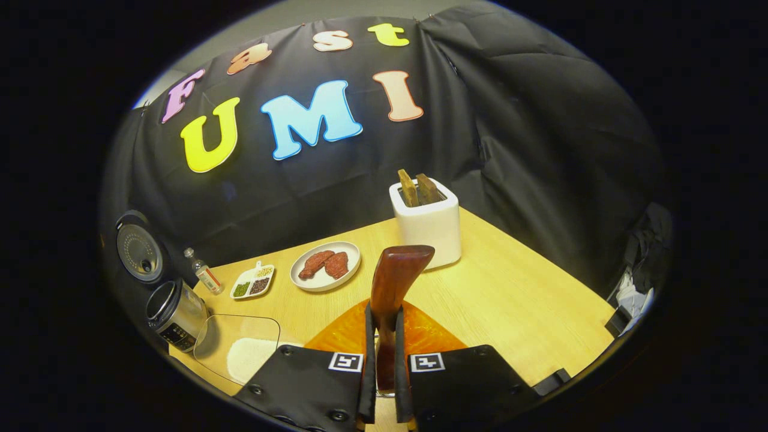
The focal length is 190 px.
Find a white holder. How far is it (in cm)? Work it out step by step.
Location: (428, 222)
Endpoints: (399, 229), (458, 215)
Size in pixels = sqrt((458 - 399)^2 + (229 - 215)^2) = 61 px
True size ≈ 11.3 cm
Distance = focal length * true size / size in pixels = 190 * 11.3 / 61 = 35.2 cm
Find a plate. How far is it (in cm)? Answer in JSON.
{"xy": [321, 282], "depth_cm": 44.5}
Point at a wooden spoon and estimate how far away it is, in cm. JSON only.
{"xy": [404, 260], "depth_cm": 9.4}
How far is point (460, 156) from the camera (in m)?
0.77
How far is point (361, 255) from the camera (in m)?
0.53
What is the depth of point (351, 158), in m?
0.71
